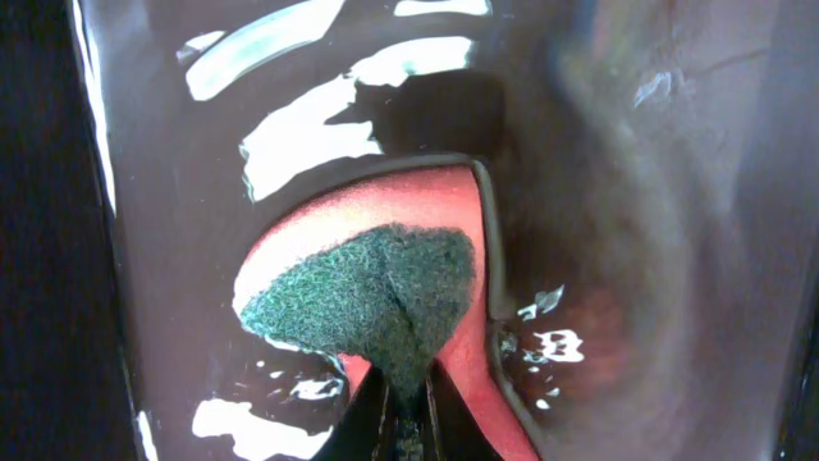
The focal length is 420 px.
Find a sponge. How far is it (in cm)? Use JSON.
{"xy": [371, 301], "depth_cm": 8.3}
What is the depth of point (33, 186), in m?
0.083
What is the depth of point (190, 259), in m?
0.097
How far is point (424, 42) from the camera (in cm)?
8.9
